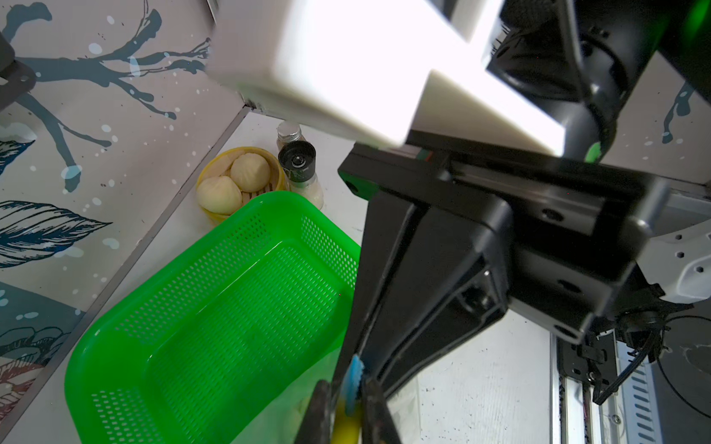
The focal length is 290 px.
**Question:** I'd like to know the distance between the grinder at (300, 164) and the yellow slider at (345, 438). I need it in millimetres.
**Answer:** It's about 424 mm.

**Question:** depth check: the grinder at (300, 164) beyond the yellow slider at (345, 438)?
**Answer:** Yes

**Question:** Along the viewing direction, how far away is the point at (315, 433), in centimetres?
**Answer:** Depth: 6.9 cm.

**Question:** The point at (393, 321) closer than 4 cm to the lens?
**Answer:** No

